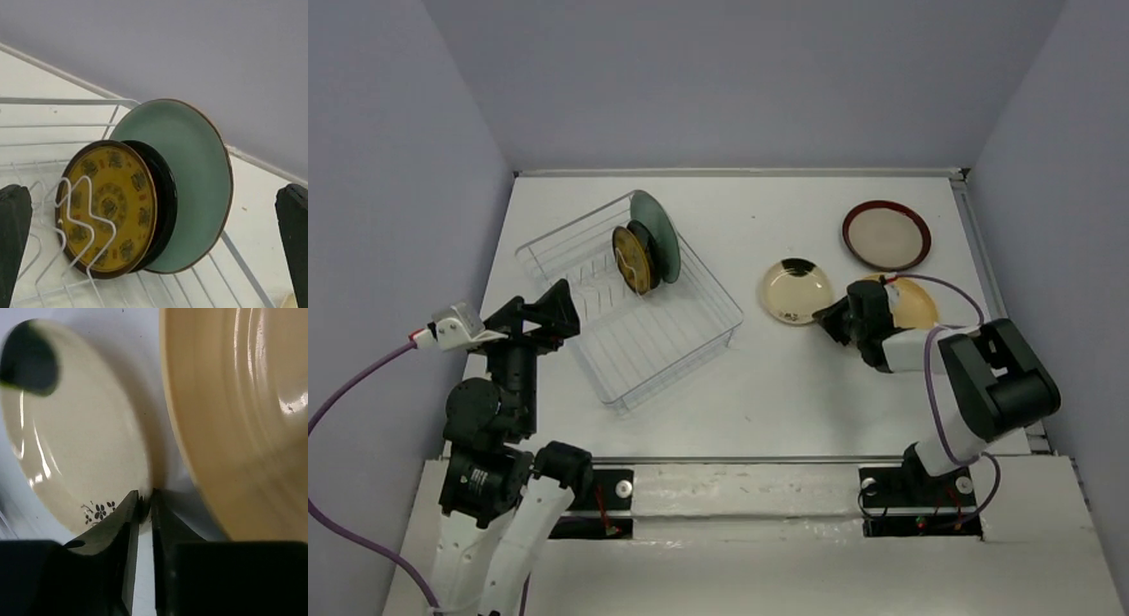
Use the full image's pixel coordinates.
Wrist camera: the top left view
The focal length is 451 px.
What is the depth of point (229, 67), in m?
0.769
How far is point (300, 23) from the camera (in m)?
0.713
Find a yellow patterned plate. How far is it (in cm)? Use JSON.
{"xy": [108, 206], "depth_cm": 48.9}
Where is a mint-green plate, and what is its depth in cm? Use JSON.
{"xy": [197, 165], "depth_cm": 47.8}
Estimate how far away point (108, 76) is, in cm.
78.7
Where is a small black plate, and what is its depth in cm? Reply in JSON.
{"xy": [165, 190], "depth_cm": 47.4}
